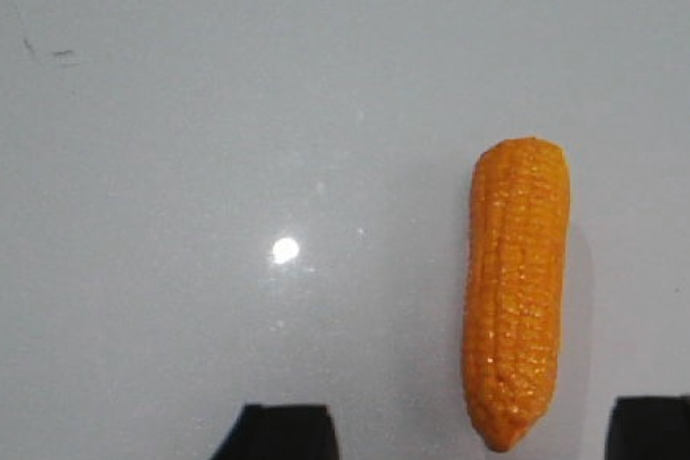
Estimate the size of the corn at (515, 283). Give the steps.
Actual size ~ 13.2 cm
Edges: (506, 450), (523, 137)
Size in the image = sqrt((523 - 506)**2 + (450 - 137)**2) = 313 px
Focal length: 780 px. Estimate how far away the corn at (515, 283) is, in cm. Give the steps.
Distance from the camera = focal length * actual size / size in the image = 780 * 13.2 / 313 = 32.9 cm
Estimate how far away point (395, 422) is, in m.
0.319
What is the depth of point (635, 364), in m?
0.331
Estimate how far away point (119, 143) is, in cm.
39.3
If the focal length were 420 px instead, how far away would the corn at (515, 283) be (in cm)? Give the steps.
Distance from the camera = focal length * actual size / size in the image = 420 * 13.2 / 313 = 17.7 cm
